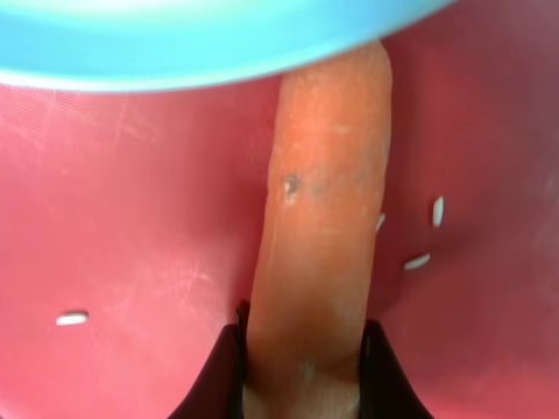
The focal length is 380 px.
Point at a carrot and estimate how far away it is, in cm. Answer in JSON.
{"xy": [331, 146], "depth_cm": 7.0}
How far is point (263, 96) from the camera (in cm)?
7.6
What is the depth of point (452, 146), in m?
0.084
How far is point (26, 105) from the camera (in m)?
0.072
